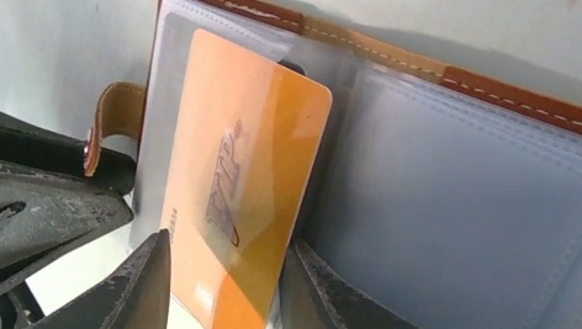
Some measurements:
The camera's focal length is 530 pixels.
How far back from the lens is the spot at pixel (157,280) (metres)?
0.116m.

Estimate the distance between the camera and the spot at pixel (168,139). Give it in metres.
0.163m.

Checking: how far is the spot at pixel (549,60) from my camera right now (metres)?
0.108m.

dist the spot at pixel (157,280) to the spot at pixel (549,60) (metres)?
0.092m.

